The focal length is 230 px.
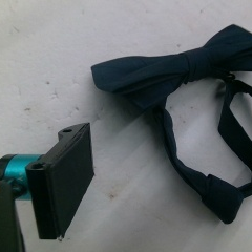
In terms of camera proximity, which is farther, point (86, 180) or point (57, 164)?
point (86, 180)

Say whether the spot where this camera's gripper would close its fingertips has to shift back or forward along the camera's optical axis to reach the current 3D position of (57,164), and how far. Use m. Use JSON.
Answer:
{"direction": "back", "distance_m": 0.040}

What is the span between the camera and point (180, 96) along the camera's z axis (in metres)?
0.148

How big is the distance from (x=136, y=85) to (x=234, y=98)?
0.254ft

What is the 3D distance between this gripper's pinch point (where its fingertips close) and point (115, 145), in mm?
37

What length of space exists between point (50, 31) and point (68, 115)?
64 millimetres

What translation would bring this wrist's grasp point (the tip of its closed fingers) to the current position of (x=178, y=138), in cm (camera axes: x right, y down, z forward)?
(1.0, 0.0, 2.6)

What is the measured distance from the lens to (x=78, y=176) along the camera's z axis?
8.7cm

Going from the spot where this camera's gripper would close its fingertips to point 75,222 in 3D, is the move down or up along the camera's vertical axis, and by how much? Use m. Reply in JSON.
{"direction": "down", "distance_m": 0.042}

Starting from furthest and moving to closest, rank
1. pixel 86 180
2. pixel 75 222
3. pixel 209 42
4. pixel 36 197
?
pixel 209 42 → pixel 75 222 → pixel 86 180 → pixel 36 197

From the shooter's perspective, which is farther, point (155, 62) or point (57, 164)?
point (155, 62)

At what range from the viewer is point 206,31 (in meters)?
0.170

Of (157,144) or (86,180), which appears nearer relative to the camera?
(86,180)

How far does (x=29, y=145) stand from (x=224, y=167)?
11.3 cm

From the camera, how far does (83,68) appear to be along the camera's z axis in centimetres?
15.3

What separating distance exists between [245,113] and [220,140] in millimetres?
29

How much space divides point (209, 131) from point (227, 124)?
12 millimetres

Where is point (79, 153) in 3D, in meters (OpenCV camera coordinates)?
(-0.017, 0.010, 0.088)

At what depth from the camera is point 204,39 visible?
0.167 metres

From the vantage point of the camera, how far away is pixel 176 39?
0.165 m

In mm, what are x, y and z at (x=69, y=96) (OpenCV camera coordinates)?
(-34, -18, 145)

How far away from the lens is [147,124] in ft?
0.462

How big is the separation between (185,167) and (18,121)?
0.099 meters

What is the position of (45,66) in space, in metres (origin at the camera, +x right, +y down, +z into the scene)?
(-0.051, -0.038, 0.152)

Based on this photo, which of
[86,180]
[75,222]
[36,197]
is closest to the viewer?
[36,197]

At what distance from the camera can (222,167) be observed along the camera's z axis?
0.132 metres

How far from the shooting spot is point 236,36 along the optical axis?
5.71 inches
